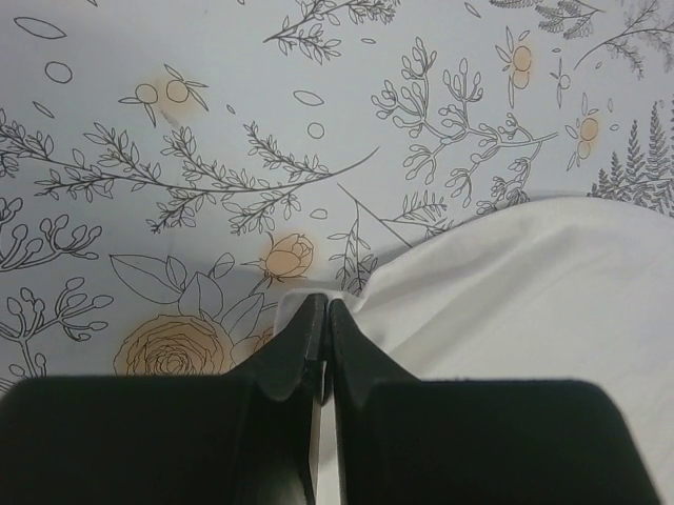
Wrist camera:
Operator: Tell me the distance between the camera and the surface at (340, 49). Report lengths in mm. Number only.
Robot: 145
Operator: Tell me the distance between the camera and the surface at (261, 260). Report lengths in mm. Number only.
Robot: 152
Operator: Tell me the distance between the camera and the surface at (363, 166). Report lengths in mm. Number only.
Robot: 159
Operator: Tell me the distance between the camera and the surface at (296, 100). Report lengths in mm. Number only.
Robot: 143
